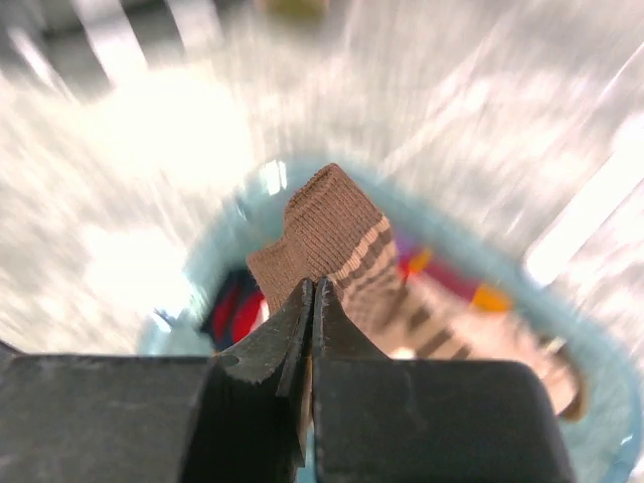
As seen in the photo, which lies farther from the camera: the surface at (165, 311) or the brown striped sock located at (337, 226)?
The surface at (165, 311).
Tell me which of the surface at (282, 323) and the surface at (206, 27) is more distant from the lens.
The surface at (206, 27).
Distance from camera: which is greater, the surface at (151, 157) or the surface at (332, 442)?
The surface at (151, 157).
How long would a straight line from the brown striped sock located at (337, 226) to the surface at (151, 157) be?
Roughly 28 cm.
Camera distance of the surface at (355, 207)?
Roughly 15 cm.
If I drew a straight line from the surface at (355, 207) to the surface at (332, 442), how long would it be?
Roughly 12 cm.
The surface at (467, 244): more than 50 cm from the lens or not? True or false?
False.
